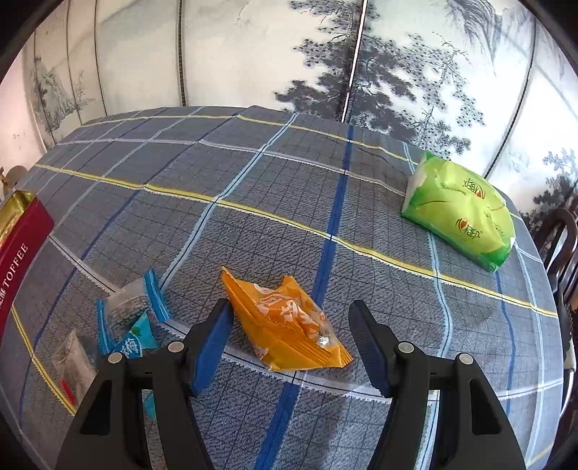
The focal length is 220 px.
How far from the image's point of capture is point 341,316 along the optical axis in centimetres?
13.8

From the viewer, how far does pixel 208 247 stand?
0.532 ft

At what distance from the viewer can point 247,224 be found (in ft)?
0.591

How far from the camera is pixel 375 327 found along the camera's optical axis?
3.36 inches

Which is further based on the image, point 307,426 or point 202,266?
point 202,266

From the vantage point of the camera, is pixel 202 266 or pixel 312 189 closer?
pixel 202 266

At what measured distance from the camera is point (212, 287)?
143 mm

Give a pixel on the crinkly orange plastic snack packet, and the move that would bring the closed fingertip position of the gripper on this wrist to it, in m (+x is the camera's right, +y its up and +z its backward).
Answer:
[289,322], offset (-0.001, 0.001, 0.032)

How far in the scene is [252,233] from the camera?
0.574 ft

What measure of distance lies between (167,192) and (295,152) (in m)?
0.161

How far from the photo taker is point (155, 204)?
0.612ft

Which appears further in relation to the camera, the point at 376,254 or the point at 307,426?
the point at 376,254

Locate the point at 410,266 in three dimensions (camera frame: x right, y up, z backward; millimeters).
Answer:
(102, -18, -168)

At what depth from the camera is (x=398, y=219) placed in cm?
20.3

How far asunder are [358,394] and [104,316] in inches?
6.52

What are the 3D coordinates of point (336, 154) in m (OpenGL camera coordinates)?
(0.061, 0.119, -0.272)

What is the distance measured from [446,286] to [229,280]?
0.175 meters

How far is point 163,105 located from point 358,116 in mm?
628
